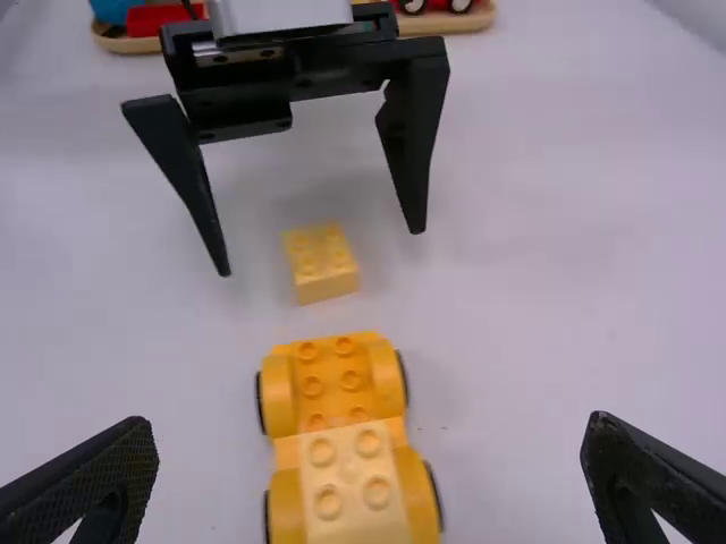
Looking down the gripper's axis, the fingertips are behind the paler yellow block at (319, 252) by 14.8 cm.
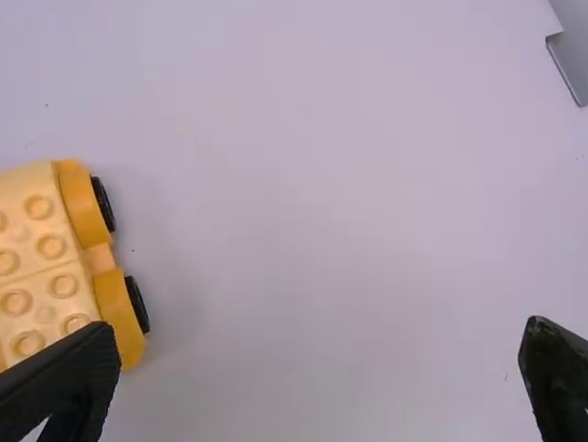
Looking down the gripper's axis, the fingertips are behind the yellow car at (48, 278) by 5.5 cm.
